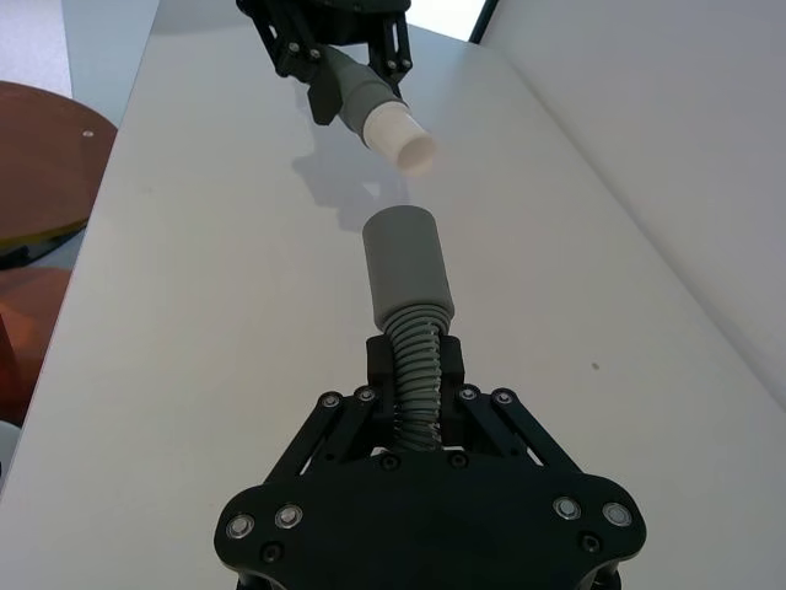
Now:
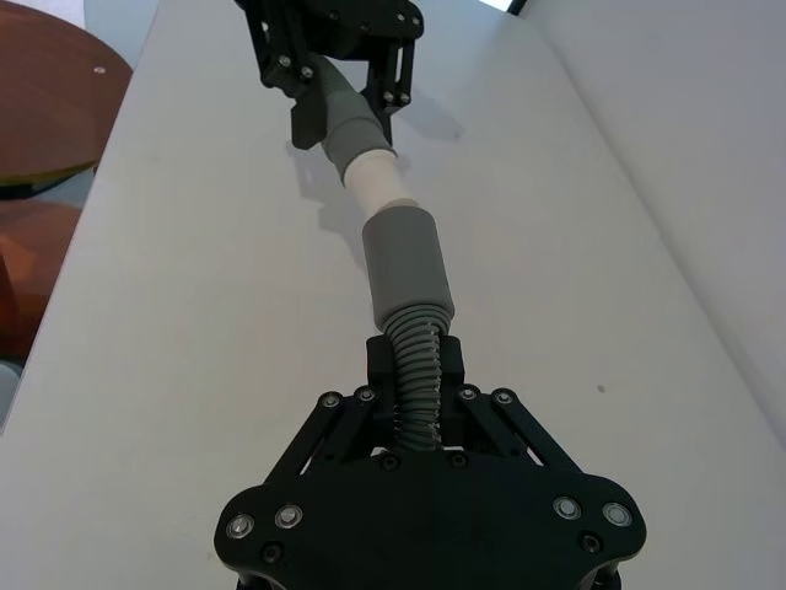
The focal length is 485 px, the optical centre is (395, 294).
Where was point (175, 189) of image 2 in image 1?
[171, 220]
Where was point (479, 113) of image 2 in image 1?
[453, 132]
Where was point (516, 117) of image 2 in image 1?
[489, 132]
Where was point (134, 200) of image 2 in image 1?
[134, 233]
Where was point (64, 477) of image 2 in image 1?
[86, 487]
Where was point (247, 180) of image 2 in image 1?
[239, 206]
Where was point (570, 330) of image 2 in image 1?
[563, 319]
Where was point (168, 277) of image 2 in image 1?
[172, 298]
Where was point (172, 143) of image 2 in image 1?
[166, 179]
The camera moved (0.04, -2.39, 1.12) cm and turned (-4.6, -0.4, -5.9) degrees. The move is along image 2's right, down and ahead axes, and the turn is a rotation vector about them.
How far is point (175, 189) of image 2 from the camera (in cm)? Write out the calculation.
In image 1: (171, 220)
Lens distortion: small
With the camera's turn undone = (171, 220) rotated by (4.6, 0.4, 5.9) degrees = (182, 157)
Shift in y = 157 - 189 = -32 px
Pixels from centre = 157 - 294 = -137 px
Depth = (focal length · move down - pixels from centre · move ahead) / shift = (485 · (-2.39) - (-137) · 1.12) / (-32) = (-1159.15 - (-153.44)) / (-32) = -1005.71 / (-32) = 31.4 cm
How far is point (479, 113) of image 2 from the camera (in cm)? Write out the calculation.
In image 1: (453, 132)
Lens distortion: small
With the camera's turn undone = (453, 132) rotated by (4.6, 0.4, 5.9) degrees = (477, 95)
Shift in y = 95 - 113 = -18 px
Pixels from centre = 95 - 294 = -199 px
Depth = (focal length · move down - pixels from centre · move ahead) / shift = (485 · (-2.39) - (-199) · 1.12) / (-18) = (-1159.15 - (-222.88)) / (-18) = -936.27 / (-18) = 52.0 cm
